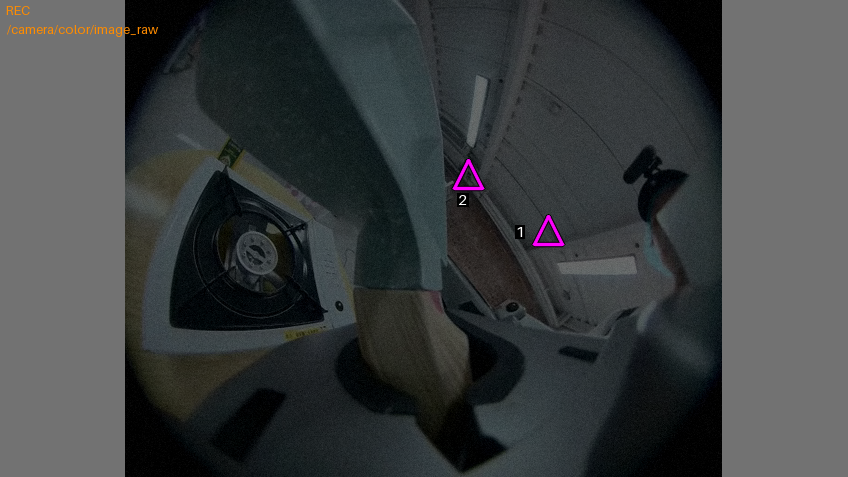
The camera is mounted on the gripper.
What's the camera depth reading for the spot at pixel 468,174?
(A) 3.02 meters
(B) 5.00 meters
A
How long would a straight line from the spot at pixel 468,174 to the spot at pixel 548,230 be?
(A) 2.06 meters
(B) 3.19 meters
A
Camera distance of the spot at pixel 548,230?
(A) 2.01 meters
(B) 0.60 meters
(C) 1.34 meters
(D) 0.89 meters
A
